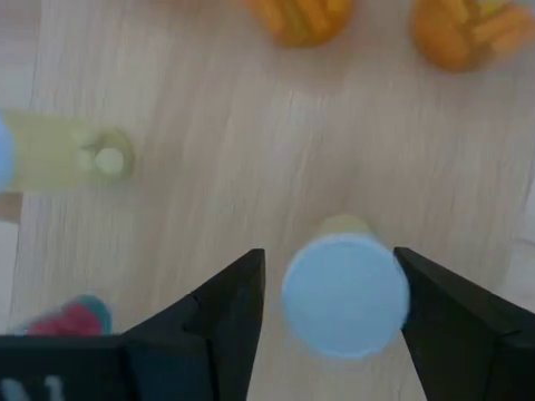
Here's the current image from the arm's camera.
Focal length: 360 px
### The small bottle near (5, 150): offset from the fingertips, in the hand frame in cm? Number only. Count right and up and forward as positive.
-8.2, 3.6, -0.9

